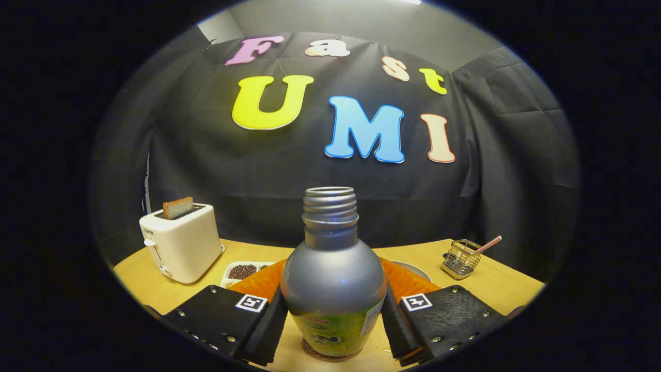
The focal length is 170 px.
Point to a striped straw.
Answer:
(488, 245)

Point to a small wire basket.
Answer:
(461, 259)

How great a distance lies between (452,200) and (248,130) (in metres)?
0.948

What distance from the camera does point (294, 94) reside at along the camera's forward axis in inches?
19.74

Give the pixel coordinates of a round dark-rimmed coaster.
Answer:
(315, 353)

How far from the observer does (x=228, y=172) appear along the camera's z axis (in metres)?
0.478

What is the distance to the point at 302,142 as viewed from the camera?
528mm

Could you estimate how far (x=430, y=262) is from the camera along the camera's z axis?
0.390 meters

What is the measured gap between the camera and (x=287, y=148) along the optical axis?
0.518 m

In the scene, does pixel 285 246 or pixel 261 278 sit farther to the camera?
pixel 285 246

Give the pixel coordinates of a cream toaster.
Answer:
(181, 242)

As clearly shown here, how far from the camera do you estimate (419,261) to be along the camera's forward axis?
40.9 centimetres

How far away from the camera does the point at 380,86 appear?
588mm

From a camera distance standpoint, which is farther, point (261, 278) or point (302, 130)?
point (302, 130)

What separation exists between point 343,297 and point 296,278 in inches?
1.10

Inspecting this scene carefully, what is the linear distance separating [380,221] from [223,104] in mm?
793

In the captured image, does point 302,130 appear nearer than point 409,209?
Yes

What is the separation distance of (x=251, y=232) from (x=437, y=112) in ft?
3.402

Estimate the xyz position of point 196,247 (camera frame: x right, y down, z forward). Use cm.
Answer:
(-27.4, 12.5, 23.2)

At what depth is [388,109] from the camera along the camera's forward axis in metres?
0.597

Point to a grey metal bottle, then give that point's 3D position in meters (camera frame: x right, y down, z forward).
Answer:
[333,274], at (-0.001, 0.047, 0.076)

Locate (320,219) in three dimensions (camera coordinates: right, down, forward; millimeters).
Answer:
(-7, 15, 83)
